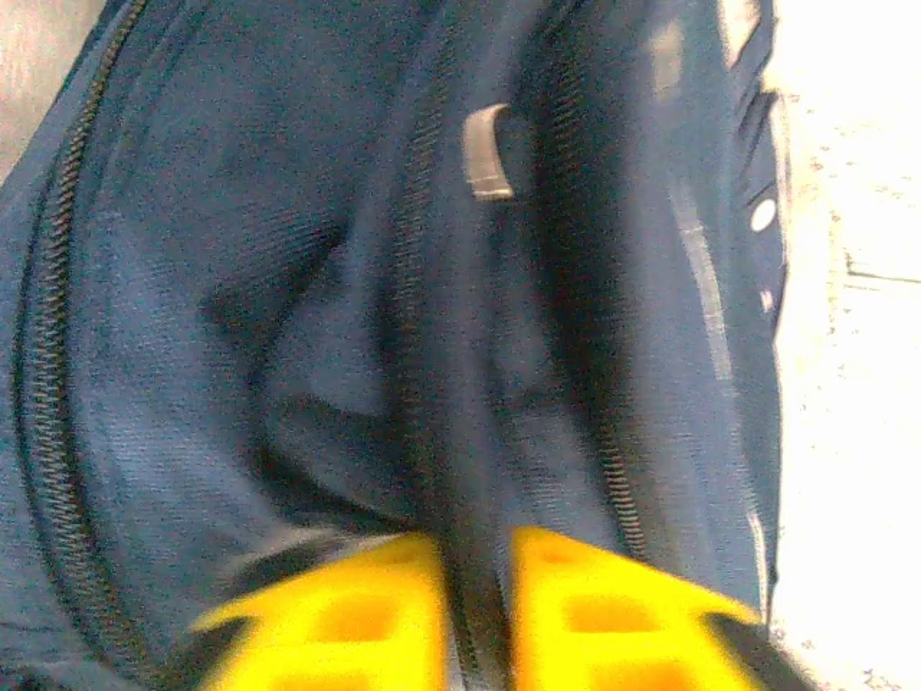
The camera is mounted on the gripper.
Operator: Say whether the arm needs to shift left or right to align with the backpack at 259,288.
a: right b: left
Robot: b: left
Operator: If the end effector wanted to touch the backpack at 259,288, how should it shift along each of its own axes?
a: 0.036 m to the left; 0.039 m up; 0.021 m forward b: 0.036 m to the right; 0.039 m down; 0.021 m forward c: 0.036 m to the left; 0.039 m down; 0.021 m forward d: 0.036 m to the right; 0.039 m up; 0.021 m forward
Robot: a: 0.036 m to the left; 0.039 m up; 0.021 m forward
